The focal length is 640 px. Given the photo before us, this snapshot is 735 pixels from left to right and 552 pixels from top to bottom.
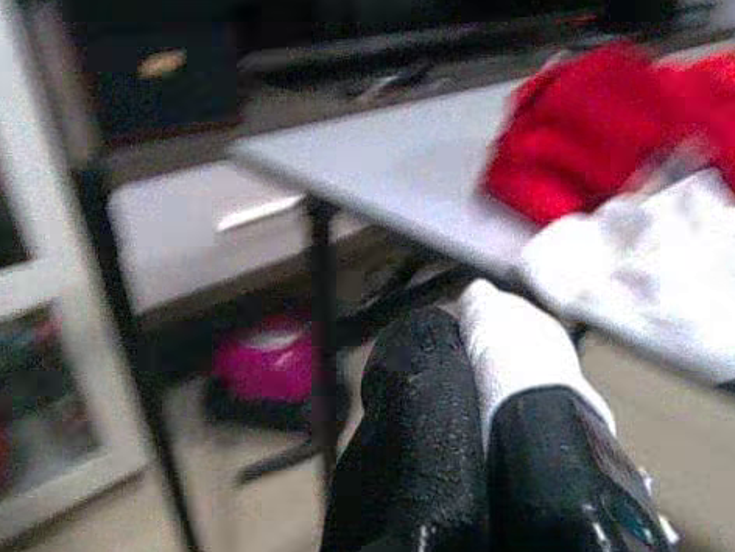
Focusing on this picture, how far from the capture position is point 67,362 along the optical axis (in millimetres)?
967

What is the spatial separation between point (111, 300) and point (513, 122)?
36.1 cm

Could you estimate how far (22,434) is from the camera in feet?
3.204

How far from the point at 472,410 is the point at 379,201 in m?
0.418

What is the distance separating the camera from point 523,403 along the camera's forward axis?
2.63 inches

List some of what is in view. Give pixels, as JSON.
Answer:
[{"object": "thin dark pole", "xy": [144, 375]}]

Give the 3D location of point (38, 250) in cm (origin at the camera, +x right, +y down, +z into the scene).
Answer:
(-43.9, -3.4, 88.3)

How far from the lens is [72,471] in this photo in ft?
3.438

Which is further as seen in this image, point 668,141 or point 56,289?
point 56,289

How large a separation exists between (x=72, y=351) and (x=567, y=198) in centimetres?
80.2

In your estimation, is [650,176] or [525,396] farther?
[650,176]

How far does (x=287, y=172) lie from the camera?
562 millimetres

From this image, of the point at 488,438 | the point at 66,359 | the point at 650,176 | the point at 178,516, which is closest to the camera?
the point at 488,438

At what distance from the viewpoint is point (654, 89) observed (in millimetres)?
406

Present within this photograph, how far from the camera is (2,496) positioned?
3.261ft

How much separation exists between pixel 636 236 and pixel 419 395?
321 mm

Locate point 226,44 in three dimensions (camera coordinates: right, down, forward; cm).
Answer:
(-20.0, -33.0, 93.3)

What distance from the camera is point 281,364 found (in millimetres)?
1083
